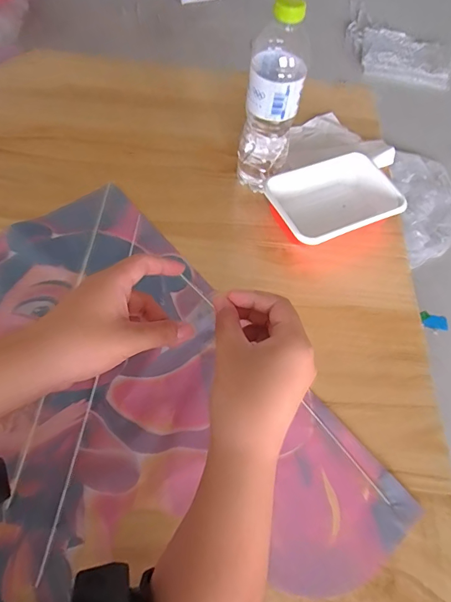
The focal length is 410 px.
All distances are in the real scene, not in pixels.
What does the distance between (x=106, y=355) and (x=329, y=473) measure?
244 mm

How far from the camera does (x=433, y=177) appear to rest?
1298 millimetres

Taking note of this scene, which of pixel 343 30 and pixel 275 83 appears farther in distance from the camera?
pixel 343 30

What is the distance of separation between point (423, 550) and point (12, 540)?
14.16 inches

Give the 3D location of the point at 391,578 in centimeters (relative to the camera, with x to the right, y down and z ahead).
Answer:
(14.6, 24.2, 35.6)

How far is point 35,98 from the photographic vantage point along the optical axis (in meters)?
0.612

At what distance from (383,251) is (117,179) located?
14.09 inches

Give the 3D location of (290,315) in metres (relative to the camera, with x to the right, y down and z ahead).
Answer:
(0.050, 0.011, 0.312)

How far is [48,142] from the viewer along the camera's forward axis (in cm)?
56.5

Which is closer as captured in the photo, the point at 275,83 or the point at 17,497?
the point at 17,497

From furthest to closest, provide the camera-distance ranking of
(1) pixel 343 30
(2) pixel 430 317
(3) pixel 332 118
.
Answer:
(1) pixel 343 30 → (2) pixel 430 317 → (3) pixel 332 118

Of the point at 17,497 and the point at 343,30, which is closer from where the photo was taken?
the point at 17,497

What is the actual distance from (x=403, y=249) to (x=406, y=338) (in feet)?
0.404

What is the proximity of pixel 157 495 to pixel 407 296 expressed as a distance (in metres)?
0.353

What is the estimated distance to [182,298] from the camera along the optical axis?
46.5 cm

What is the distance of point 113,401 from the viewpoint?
1.314ft

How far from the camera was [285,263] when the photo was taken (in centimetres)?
49.6

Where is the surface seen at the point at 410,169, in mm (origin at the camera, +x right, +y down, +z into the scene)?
(595, -423, 1288)

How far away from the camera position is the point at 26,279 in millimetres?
455

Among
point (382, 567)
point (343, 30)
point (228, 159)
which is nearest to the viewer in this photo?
point (382, 567)

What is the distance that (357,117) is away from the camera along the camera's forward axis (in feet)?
2.158

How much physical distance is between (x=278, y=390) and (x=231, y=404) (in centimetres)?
3.3

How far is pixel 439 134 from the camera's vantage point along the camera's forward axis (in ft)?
4.995
